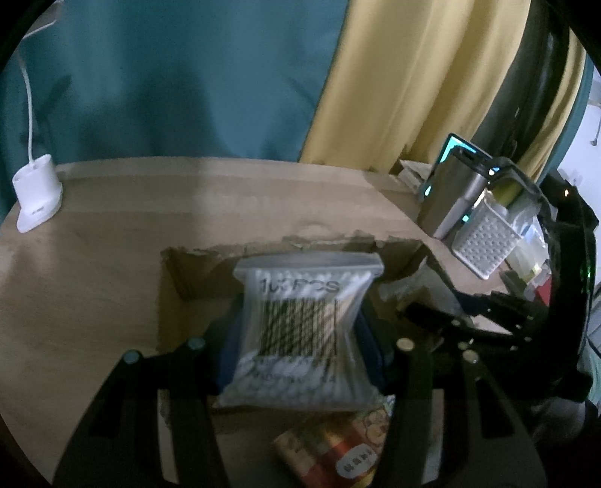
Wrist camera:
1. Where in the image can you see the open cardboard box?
[177, 270]
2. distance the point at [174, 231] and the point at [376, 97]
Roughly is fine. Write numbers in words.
forty centimetres
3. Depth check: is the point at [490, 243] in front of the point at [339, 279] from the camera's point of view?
no
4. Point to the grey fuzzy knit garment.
grey fuzzy knit garment not found
